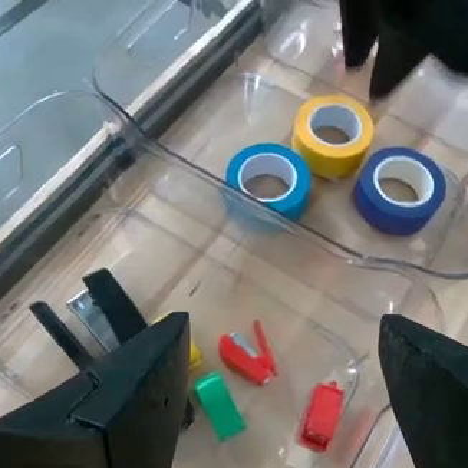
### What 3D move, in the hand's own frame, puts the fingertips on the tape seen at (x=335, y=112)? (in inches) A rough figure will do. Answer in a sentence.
2 inches to the right, 2 inches up and 12 inches forward to get there.

